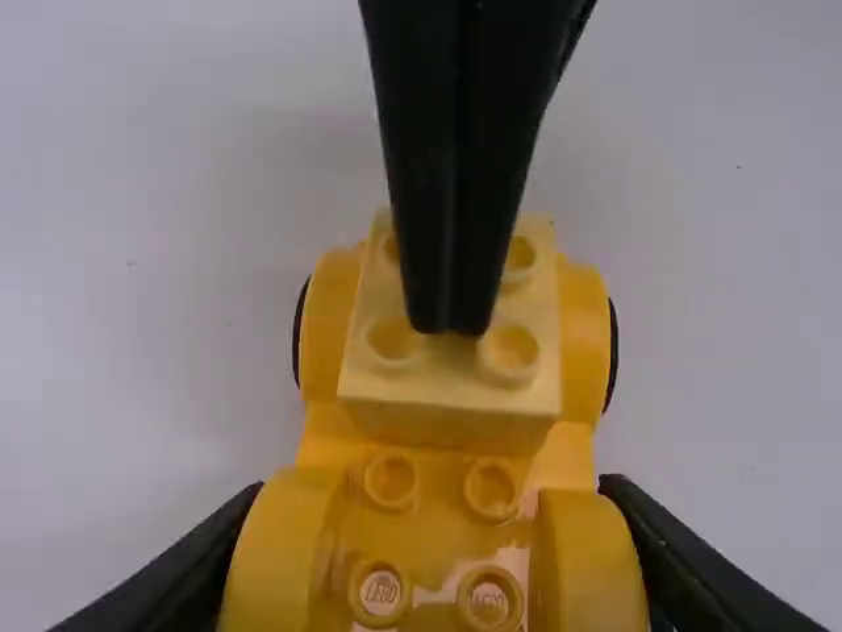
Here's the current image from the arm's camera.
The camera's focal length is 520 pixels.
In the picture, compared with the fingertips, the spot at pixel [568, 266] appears higher.
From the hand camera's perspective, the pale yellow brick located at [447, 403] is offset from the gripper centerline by 1.2 inches up.
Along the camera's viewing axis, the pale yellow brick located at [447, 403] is 2.8 inches out.
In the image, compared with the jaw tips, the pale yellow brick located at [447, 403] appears higher.
